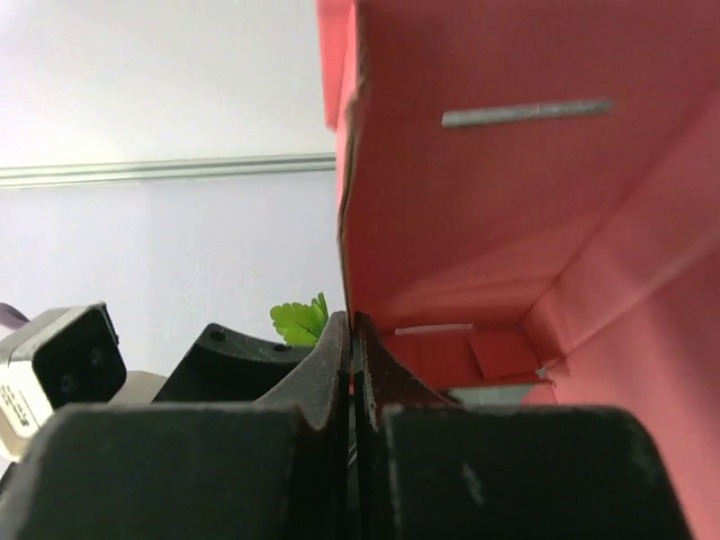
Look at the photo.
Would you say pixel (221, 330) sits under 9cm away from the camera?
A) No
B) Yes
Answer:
A) No
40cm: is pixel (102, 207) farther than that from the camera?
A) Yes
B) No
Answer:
A) Yes
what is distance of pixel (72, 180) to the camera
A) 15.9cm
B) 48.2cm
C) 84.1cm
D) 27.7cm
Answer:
C) 84.1cm
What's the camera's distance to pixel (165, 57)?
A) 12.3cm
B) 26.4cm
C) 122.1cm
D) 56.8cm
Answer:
D) 56.8cm
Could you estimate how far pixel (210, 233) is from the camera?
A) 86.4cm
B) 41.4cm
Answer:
A) 86.4cm
